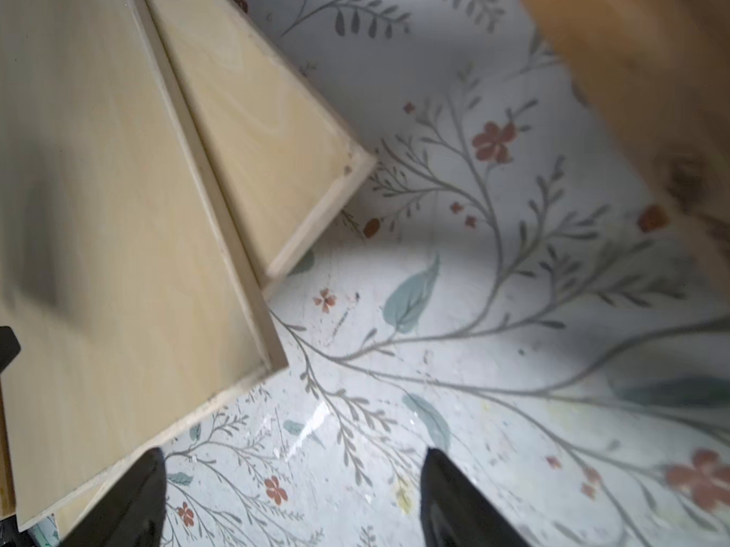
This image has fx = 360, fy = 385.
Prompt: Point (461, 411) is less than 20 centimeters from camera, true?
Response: yes

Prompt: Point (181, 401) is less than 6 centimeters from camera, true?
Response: no

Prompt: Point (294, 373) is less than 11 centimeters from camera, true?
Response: no

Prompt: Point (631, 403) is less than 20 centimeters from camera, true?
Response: yes

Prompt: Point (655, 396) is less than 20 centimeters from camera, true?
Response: yes

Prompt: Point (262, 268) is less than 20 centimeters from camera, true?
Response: yes

